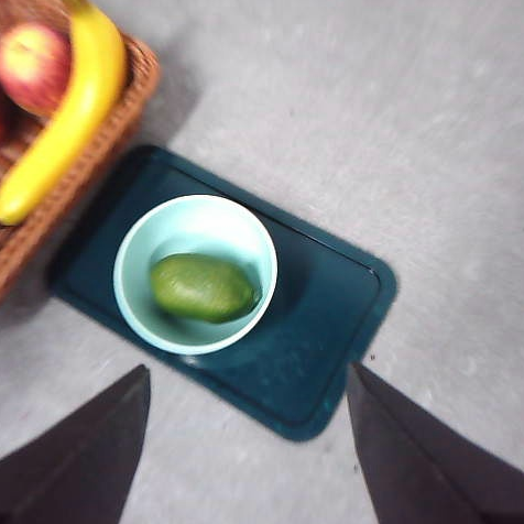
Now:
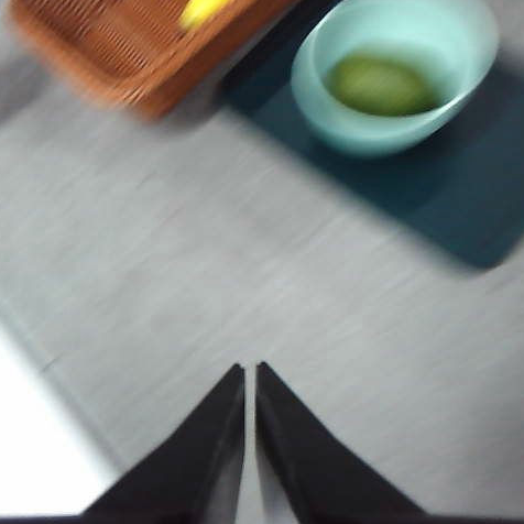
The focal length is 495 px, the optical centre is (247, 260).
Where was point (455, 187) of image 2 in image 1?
[280, 355]
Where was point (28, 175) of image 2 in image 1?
out of view
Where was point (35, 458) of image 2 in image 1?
out of view
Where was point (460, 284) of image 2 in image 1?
[296, 452]
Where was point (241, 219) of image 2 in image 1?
hidden
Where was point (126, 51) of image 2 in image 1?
out of view
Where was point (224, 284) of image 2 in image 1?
hidden
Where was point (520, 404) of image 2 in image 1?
out of view
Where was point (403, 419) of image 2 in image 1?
out of view
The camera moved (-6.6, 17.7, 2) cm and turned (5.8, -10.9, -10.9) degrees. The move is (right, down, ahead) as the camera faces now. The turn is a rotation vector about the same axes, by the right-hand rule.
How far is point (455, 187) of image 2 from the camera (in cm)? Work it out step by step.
Match in image 1: (280, 355)
Lens distortion: small
With the camera's turn undone = (280, 355) rotated by (-5.8, 10.9, 10.9) degrees = (354, 426)
Shift in y = 426 - 187 = 239 px
Pixels from centre = 426 - 260 = 166 px
Depth = (focal length * move down - pixels from centre * move ahead) / shift = (495 * 17.7 - 166 * 2) / 239 = (8761.5 - 332) / 239 = 8429.5 / 239 = 35.3 cm
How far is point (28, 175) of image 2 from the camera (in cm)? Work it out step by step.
Match in image 1: out of view, so can't triangulate
Depth: about 44.0 cm
